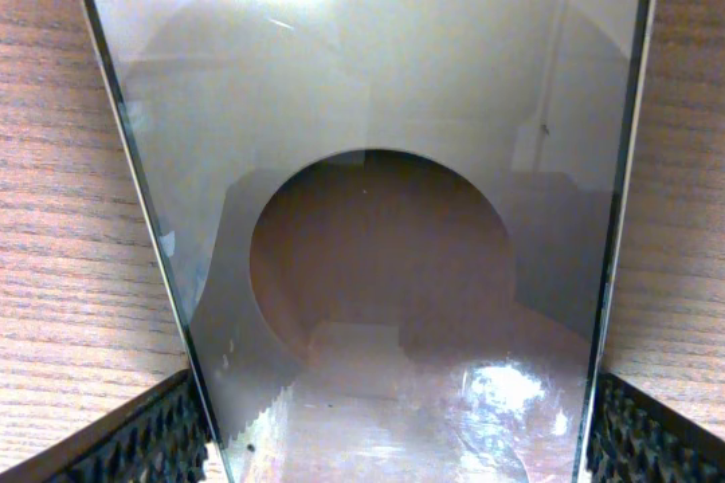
### Along the gripper frame's vertical axis, how far is the phone seen at column 380, row 142 from where the gripper points?
Up 0.057 metres

### How far left/right must the TCP travel to sit in line with the phone seen at column 380, row 142?
Left 0.003 metres

